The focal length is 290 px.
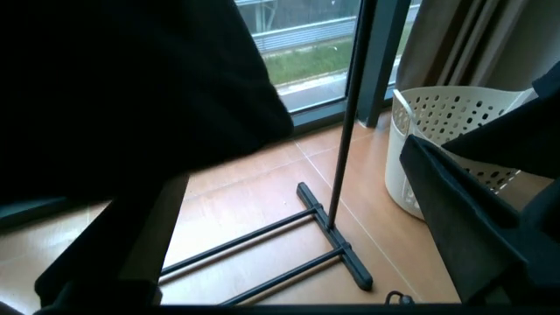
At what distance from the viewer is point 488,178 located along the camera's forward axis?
67.1 centimetres

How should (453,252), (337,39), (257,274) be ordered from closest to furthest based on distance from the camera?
(453,252) < (257,274) < (337,39)

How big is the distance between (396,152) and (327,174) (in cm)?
27.2

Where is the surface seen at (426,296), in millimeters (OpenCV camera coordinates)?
(381, 355, 721)

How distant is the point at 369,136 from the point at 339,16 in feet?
1.56

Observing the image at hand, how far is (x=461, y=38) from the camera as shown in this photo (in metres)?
0.97

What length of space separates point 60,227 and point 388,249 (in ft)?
3.17

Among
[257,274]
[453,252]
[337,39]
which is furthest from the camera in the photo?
[337,39]

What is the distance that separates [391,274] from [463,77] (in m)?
0.79

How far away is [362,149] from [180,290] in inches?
31.12

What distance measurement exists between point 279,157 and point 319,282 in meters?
0.47

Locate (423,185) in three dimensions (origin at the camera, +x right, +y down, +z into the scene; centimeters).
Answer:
(8.8, 1.7, 17.1)

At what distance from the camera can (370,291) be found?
2.399 feet

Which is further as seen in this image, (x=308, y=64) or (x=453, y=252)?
(x=308, y=64)

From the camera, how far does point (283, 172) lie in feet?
3.35

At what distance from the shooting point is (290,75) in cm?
108.4

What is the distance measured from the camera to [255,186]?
3.210 feet

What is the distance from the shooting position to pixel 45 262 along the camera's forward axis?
2.567ft

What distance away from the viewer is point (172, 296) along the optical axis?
0.73m

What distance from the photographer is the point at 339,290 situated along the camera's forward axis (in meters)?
0.74

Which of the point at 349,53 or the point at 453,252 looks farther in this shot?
the point at 349,53

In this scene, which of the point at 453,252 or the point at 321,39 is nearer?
the point at 453,252

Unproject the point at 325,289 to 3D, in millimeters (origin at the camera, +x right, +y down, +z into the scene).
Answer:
(124, 343, 739)
